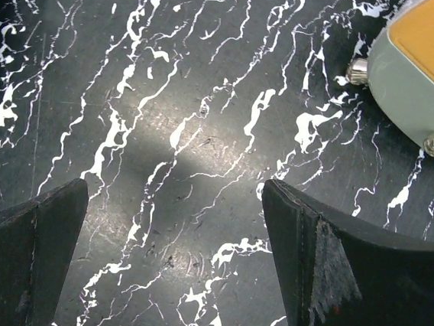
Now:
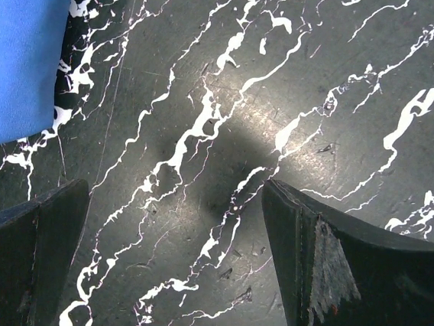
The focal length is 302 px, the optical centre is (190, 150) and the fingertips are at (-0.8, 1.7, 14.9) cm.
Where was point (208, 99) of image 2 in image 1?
[115, 117]
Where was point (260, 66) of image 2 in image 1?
[150, 88]
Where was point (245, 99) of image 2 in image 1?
[143, 113]
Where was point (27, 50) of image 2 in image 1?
out of view
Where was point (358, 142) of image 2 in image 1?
[228, 133]
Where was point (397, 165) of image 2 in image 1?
[256, 145]
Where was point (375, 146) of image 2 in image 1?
[239, 134]
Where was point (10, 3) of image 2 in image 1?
out of view
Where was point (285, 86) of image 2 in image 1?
[171, 100]
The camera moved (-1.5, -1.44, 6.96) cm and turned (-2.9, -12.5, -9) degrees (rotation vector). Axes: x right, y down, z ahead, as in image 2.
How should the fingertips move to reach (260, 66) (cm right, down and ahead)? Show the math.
Match in image 1: (150, 88)
Lens distortion: small
With the camera's turn undone = (150, 88) rotated by (2.9, 12.5, 9) degrees = (227, 72)
Parallax in x = 227 - 260 = -33 px
Pixels from centre = 227 - 190 = 37 px
Depth = (focal length * move right - pixels from centre * move ahead) / parallax = (302 * (-1.5) - 37 * 6.96) / (-33) = (-453 - 257.52) / (-33) = -710.52 / (-33) = 21.5 cm
Right of the camera = (x - centre x) * depth / focal length = (260 - 190) * 21.5 / 302 = 5.0 cm
Down from the camera = (y - centre y) * depth / focal length = (66 - 150) * 21.5 / 302 = -6.0 cm
Offset = (right, down, depth) - fingertips = (5.0, -6.0, 21.5) - (-0.8, 1.7, 14.9) = (5.8, -7.7, 6.6) cm
If I closed now, would that point be between the fingertips? no
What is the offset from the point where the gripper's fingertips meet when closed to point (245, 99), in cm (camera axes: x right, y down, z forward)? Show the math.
Match in image 1: (143, 113)
Lens distortion: small
With the camera's turn undone = (143, 113) rotated by (2.9, 12.5, 9) degrees = (216, 96)
Parallax in x = 216 - 245 = -29 px
Pixels from centre = 216 - 190 = 26 px
Depth = (focal length * move right - pixels from centre * move ahead) / parallax = (302 * (-1.5) - 26 * 6.96) / (-29) = (-453 - 180.96) / (-29) = -633.96 / (-29) = 21.9 cm
Right of the camera = (x - centre x) * depth / focal length = (245 - 190) * 21.9 / 302 = 4.0 cm
Down from the camera = (y - centre y) * depth / focal length = (99 - 150) * 21.9 / 302 = -3.7 cm
Offset = (right, down, depth) - fingertips = (4.0, -3.7, 21.9) - (-0.8, 1.7, 14.9) = (4.8, -5.4, 7.0) cm
If I closed now, would that point be between the fingertips? no
